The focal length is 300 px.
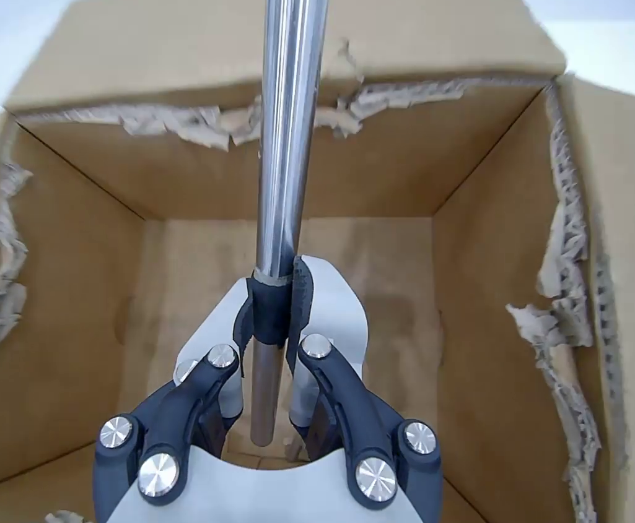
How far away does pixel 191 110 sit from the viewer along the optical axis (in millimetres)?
161

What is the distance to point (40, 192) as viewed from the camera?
17.6 cm

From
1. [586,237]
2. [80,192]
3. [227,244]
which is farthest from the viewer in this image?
[227,244]

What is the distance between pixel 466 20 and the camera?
0.522 feet

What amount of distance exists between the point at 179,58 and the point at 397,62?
114 mm

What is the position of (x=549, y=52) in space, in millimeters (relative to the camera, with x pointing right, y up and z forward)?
(114, 103, 151)

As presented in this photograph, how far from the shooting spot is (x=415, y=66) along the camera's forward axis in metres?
0.15

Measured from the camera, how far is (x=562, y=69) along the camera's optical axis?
0.15 meters

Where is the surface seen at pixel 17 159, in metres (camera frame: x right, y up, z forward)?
(-0.185, 0.064, 0.158)

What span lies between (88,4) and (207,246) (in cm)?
20.2

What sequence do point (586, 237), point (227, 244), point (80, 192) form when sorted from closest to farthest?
point (586, 237)
point (80, 192)
point (227, 244)

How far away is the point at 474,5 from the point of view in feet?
0.54

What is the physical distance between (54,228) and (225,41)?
17.1cm

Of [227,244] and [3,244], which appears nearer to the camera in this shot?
[3,244]

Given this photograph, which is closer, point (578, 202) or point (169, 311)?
point (578, 202)

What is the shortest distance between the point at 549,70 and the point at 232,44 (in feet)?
0.53

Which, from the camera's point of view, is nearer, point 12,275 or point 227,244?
point 12,275

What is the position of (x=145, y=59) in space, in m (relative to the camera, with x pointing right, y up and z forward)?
(-0.096, 0.113, 0.154)

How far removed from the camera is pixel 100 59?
0.16 metres

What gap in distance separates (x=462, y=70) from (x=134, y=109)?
0.18 meters

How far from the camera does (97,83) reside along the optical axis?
15.0 cm

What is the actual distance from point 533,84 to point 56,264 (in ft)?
1.04

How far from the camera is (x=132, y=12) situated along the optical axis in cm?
16.6
